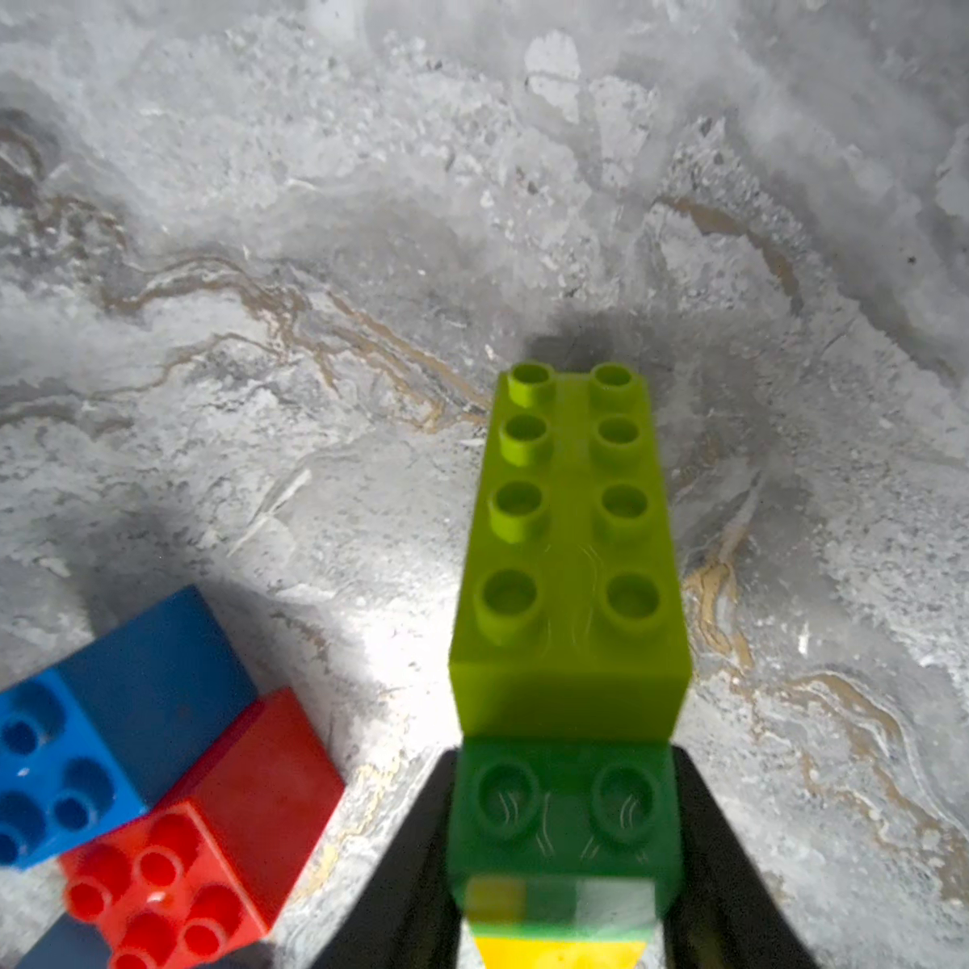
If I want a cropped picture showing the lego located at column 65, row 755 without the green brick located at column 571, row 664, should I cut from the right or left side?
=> Right.
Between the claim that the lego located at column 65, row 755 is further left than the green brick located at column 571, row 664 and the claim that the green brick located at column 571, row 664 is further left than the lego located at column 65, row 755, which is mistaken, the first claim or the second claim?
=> The second claim.
